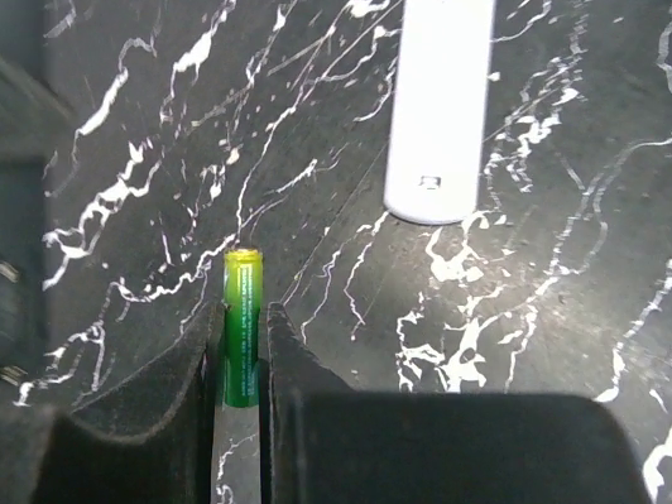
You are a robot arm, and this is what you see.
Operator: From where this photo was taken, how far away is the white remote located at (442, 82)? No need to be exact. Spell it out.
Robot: Twenty-eight centimetres.
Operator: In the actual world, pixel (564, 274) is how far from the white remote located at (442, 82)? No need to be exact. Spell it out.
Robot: Eleven centimetres.
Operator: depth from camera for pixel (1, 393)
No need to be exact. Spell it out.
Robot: Thirty-two centimetres.
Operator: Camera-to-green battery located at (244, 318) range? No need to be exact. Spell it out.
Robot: Fourteen centimetres.
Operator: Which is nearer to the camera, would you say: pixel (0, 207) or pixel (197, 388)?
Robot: Pixel (197, 388).
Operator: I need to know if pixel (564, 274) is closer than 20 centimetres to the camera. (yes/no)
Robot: No.
